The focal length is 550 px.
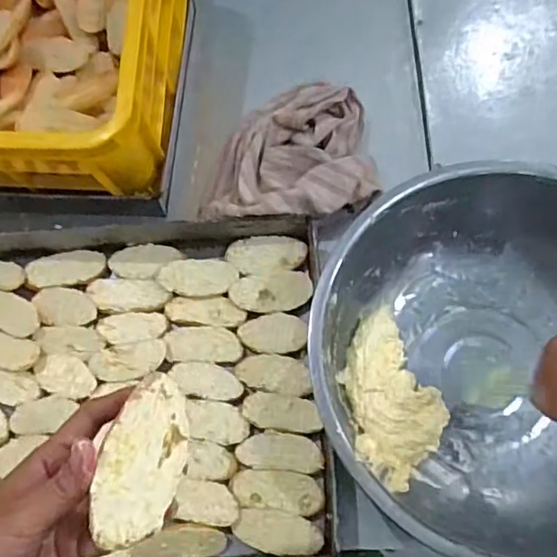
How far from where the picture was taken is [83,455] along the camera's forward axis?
0.876 ft

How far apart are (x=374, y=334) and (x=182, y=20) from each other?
19.35 inches

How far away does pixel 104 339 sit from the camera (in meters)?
0.63

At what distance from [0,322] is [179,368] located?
22.6 centimetres

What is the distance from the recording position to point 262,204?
2.036 feet

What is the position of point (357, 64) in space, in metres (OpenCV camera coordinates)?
(0.115, -0.311, 0.802)

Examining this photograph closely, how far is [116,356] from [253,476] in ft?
0.67

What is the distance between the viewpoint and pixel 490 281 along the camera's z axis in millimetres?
659

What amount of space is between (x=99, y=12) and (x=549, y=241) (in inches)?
23.57

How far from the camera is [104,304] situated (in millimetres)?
641

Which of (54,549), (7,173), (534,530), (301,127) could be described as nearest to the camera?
(54,549)

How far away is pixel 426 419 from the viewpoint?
0.58 meters

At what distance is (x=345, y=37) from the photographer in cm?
81.7

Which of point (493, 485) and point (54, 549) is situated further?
point (493, 485)

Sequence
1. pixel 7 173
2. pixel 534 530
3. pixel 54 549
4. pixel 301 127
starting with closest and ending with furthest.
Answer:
pixel 54 549
pixel 534 530
pixel 7 173
pixel 301 127

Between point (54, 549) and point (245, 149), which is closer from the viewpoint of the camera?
point (54, 549)

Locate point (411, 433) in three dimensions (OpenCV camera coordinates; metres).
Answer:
(0.139, 0.161, 0.573)

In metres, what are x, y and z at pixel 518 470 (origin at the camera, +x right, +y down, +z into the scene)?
(0.254, 0.204, 0.583)

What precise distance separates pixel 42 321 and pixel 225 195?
0.875ft

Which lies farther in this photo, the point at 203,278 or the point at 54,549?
the point at 203,278

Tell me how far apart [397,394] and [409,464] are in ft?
0.25

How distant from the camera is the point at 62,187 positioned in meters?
0.68

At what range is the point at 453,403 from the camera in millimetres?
610
